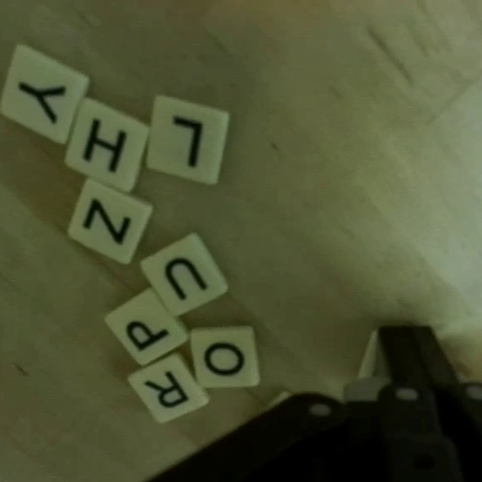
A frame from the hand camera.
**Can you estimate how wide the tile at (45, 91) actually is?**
Maybe 19 mm.

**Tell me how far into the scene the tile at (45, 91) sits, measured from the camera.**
Somewhere near 155 mm.

